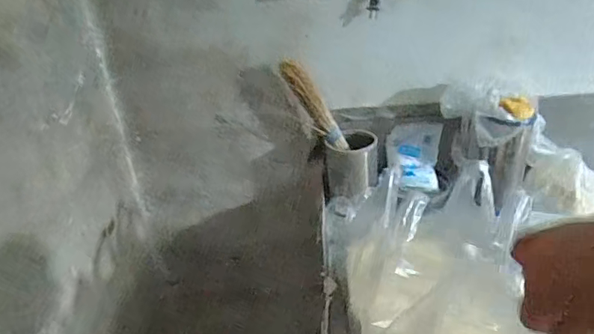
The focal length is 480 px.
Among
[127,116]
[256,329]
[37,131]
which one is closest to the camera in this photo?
[37,131]

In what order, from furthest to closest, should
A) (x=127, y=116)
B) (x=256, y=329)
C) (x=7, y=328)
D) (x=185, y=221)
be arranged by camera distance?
(x=256, y=329) → (x=185, y=221) → (x=127, y=116) → (x=7, y=328)

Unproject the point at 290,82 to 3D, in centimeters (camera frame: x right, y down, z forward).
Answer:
(-1.2, -15.8, 88.8)

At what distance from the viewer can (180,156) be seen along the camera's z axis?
101.9 centimetres

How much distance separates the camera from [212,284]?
3.863 ft

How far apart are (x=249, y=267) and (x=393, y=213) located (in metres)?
0.628

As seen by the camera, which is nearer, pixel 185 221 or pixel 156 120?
pixel 156 120

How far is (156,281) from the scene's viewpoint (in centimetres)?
110.9

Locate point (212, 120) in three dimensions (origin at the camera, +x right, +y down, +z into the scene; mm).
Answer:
(-173, -95, 975)

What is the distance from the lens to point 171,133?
0.993 meters

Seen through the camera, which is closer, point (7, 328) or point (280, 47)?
point (7, 328)

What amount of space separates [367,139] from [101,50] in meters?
0.528

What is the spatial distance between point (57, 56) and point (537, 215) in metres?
0.898

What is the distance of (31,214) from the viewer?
0.689m

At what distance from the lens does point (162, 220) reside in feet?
3.510

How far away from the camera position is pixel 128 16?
2.904 feet

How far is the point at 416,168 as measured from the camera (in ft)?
3.093

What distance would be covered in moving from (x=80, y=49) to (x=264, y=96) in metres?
0.337

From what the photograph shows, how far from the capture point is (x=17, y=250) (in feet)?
2.144

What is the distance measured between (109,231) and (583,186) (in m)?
0.894

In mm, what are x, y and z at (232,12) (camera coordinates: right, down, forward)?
(-123, -293, 908)

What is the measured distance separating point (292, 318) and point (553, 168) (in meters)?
0.731

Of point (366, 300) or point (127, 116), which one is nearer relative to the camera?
point (366, 300)
